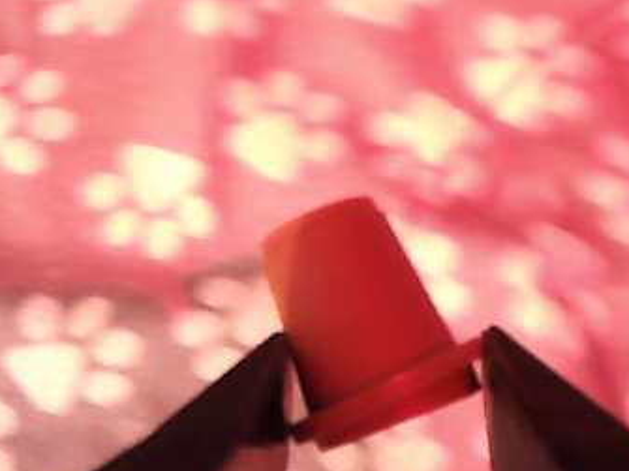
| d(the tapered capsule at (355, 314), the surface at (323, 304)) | 5 millimeters. |
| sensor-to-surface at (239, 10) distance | 233 millimeters. |
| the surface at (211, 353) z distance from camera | 227 millimeters. |
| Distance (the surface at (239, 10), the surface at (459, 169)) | 76 millimeters. |
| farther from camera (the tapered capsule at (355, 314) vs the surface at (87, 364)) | The surface at (87, 364). |
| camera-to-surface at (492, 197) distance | 231 millimeters. |
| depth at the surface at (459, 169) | 232 millimeters. |
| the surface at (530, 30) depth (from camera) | 235 millimeters. |
